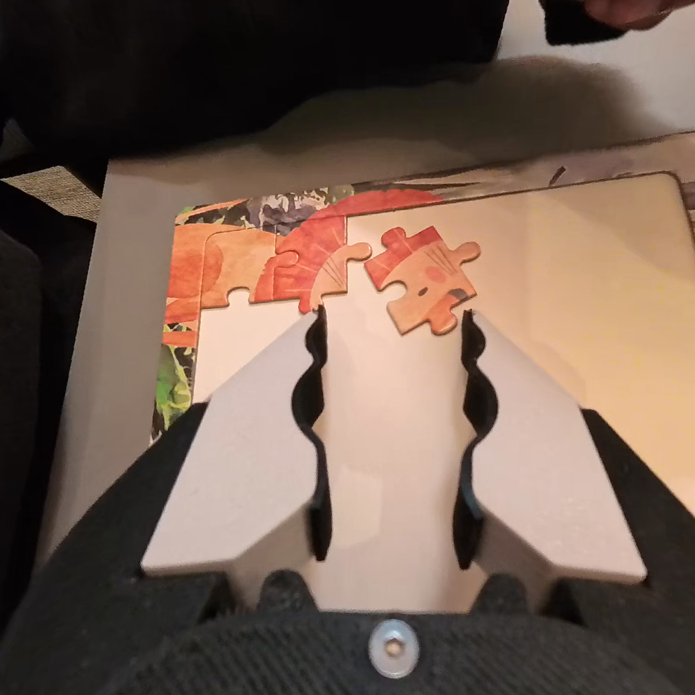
Give an estimate of the distance between the point at (267, 452) and the point at (415, 460). I need it in centimetres. Tell me briefly.
Best guess: 7 cm.

Say whether the point at (267, 452) sits closer to the lens than the point at (313, 113) does.
yep

The point at (179, 337) closer than the point at (538, 510)?
nope

depth of the point at (440, 264)
I need it in centimetres. Tell me briefly.
About 16 cm.

What's the distance from my viewpoint to the point at (415, 460) in centimetres? Tell me briefly.
Depth: 14 cm.

Camera distance of the point at (119, 354) in centimetres? Answer in a sentence.
It's 19 cm away.

dist the point at (538, 510) to the point at (313, 113) in centimetres? Tell me briefly.
Straight line: 20 cm.

Tell me the distance between the point at (440, 264) and the point at (179, 337). I need it in centimetres. Answer in a sentence.
I'd say 11 cm.

